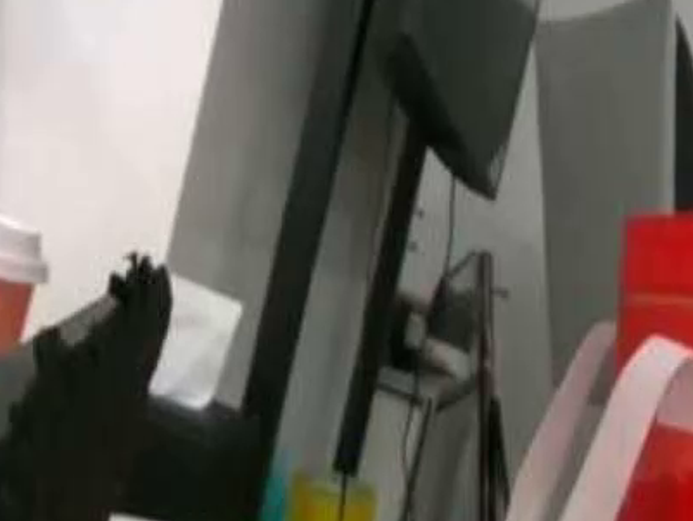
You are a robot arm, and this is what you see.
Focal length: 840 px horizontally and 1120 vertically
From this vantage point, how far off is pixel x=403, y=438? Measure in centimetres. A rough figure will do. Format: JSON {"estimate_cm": 194}
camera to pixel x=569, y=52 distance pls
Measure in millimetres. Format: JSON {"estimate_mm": 1842}
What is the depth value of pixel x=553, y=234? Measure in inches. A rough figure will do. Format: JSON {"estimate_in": 79}
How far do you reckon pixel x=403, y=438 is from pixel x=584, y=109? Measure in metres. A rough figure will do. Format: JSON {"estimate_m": 0.70}
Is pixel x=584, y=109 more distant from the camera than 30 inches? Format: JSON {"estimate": true}
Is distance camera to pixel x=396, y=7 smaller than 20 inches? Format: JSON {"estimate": false}
